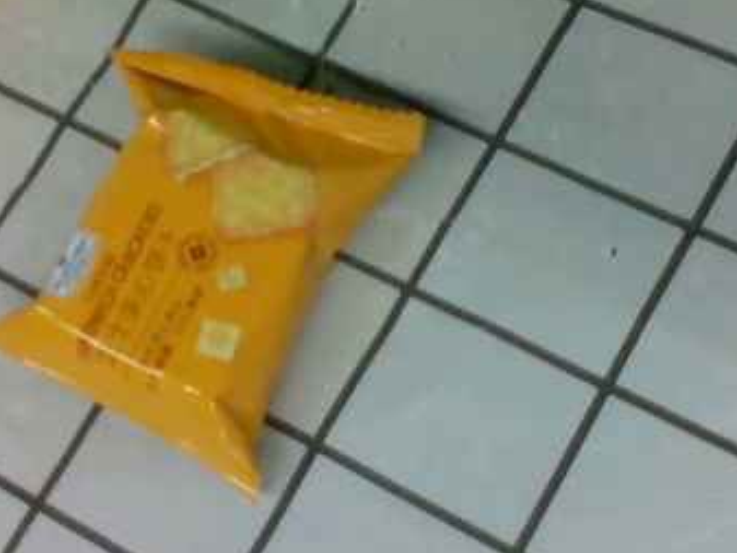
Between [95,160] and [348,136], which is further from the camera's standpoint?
[95,160]

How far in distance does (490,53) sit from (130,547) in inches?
5.27

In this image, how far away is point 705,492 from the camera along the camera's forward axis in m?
0.256

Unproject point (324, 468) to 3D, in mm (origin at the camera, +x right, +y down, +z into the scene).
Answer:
(-9, 40, 272)

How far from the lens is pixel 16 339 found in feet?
0.898

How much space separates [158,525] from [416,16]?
12.8cm

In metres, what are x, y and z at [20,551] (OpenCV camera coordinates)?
(-0.073, 0.058, 0.279)

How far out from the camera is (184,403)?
0.858ft

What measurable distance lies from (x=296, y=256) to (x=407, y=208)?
0.035m

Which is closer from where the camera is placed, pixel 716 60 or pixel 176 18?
pixel 716 60

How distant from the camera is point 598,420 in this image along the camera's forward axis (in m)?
0.265

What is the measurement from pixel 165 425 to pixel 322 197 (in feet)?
0.183

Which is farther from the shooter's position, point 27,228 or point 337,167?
point 27,228

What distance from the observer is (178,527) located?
0.898ft

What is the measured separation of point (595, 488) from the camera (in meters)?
0.261

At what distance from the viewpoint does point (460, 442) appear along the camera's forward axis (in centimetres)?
26.9

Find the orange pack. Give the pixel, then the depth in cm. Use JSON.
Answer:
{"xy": [200, 263], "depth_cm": 26.6}

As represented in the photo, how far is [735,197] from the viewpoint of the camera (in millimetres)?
277
